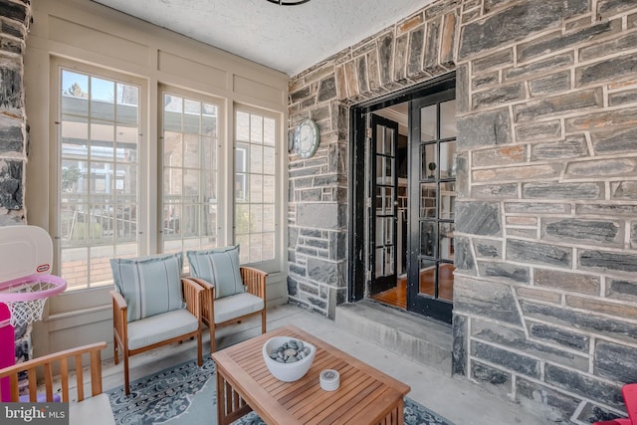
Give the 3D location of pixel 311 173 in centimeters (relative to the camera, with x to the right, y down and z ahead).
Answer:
(-9, -46, 351)

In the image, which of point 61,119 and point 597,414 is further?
point 61,119

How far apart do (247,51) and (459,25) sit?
2.11 m

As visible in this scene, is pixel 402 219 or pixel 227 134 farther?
pixel 402 219

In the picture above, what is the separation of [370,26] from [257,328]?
10.3ft

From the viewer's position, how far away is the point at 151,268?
246 cm

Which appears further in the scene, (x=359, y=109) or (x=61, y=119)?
(x=359, y=109)

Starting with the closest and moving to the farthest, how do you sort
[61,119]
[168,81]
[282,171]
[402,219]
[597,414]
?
[597,414], [61,119], [168,81], [282,171], [402,219]

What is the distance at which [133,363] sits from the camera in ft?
7.87

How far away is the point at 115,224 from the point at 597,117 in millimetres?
3559

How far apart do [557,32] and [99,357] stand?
304cm

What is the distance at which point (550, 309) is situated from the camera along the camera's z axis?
1.76 m

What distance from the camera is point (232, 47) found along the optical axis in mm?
3100

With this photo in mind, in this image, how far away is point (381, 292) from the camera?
3641mm

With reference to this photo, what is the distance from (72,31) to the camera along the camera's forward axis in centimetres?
235

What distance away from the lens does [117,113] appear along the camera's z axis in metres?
2.64

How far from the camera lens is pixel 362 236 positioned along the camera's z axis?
337 centimetres

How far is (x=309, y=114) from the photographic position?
352 cm

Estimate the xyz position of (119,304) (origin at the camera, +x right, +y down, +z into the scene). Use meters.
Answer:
(-1.40, 0.65, 2.08)

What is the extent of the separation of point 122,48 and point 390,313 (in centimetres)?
349

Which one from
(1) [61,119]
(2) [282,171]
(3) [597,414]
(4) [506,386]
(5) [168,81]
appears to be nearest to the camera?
(3) [597,414]

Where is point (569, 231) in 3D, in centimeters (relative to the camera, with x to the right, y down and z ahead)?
(146, 11, 171)

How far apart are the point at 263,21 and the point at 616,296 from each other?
317 cm
